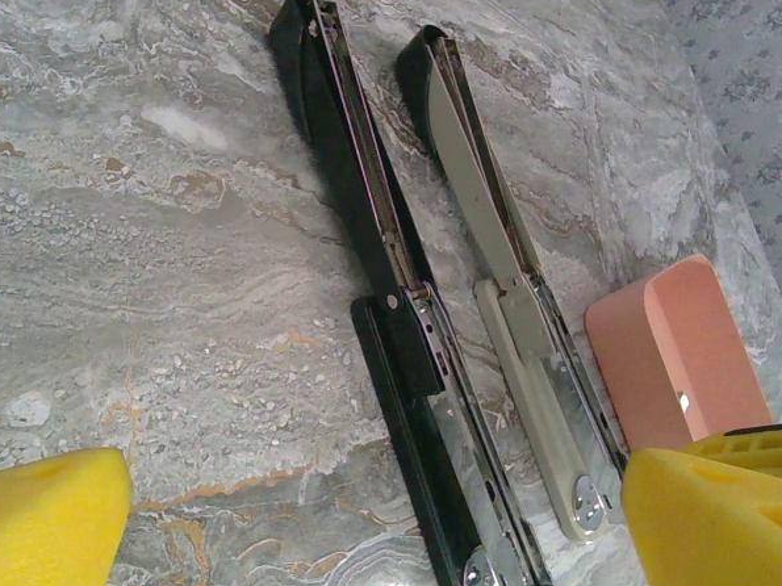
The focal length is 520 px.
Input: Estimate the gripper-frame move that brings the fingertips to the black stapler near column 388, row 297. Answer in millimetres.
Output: 6 right; 25 down; 121 forward
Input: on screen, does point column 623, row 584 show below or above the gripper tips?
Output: Below
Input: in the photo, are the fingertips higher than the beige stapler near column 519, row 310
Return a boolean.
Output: False
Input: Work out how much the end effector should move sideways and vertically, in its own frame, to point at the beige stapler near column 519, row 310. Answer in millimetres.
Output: 76 right; 57 down
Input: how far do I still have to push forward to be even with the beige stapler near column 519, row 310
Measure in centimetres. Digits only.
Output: 16.9
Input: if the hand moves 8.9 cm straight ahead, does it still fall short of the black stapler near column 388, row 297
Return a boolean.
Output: True
